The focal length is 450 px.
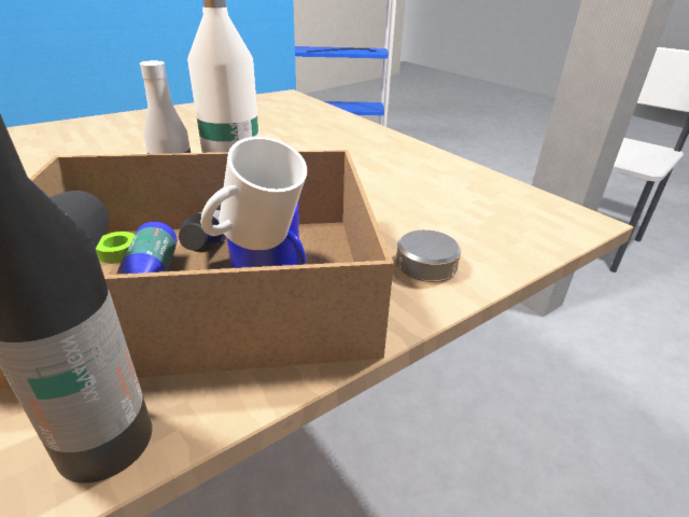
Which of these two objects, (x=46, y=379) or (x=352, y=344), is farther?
(x=352, y=344)

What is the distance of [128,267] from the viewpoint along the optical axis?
51.7 centimetres

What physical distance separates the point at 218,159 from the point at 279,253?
188mm

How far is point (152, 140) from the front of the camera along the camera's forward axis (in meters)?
0.62

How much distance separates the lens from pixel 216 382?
1.455 feet

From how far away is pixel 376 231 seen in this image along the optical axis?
461mm

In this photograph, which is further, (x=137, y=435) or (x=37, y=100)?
(x=37, y=100)

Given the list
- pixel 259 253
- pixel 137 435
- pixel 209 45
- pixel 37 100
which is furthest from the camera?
pixel 37 100

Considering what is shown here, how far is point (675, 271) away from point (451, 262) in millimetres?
1963

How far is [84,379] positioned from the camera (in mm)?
307

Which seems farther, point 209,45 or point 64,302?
point 209,45

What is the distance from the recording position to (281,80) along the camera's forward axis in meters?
1.43

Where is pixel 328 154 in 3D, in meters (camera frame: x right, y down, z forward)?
(-0.023, -0.150, 0.655)

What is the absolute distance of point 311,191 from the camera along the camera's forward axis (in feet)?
2.24

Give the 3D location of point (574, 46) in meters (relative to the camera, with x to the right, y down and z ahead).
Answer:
(0.682, -0.628, 1.342)

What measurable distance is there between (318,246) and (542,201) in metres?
0.43

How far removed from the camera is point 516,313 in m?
1.74

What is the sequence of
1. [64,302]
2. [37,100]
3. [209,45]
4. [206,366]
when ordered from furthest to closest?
[37,100] → [209,45] → [206,366] → [64,302]

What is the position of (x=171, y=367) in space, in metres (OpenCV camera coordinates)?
(-0.170, 0.108, 0.445)

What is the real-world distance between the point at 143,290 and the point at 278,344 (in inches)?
5.29

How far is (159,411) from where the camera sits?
0.41 metres

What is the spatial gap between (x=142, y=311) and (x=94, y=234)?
120mm

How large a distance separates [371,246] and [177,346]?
8.60 inches
